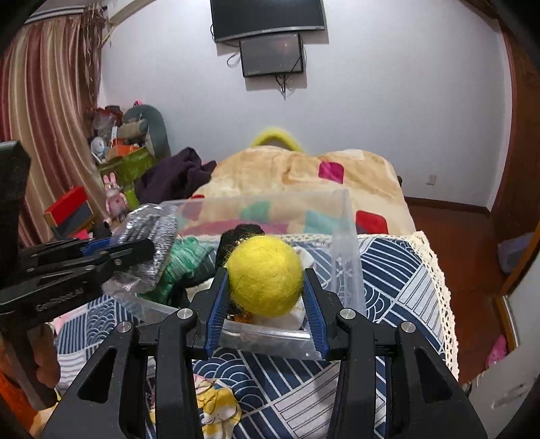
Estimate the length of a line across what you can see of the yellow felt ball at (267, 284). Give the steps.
Physical size ≈ 4.7 cm
Edges: (258, 235), (274, 317)
Size in pixels = √((274 - 258)² + (317 - 235)²) = 84 px
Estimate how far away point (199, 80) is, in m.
1.21
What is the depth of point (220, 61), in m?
1.10
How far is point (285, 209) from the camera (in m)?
0.25
